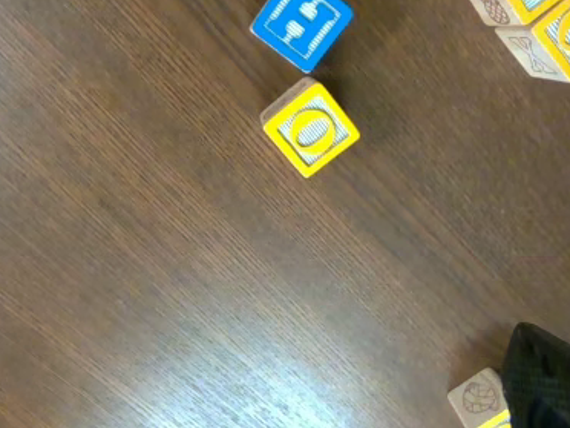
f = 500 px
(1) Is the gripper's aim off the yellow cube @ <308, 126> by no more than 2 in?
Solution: yes
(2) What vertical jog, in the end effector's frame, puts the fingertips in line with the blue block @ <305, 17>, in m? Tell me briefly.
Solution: You'd move 0.047 m up.
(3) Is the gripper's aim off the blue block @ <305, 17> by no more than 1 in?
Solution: no
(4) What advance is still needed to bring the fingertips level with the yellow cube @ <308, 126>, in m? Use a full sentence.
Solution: Moving straight along its axis, the tool tip reaches the level of the yellow cube @ <308, 126> after 0.129 m.
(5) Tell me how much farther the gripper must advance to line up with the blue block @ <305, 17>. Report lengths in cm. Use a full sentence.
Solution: Counting only the direction the gripper points, the blue block @ <305, 17> is ahead of the jaw tips by 13.4 cm.
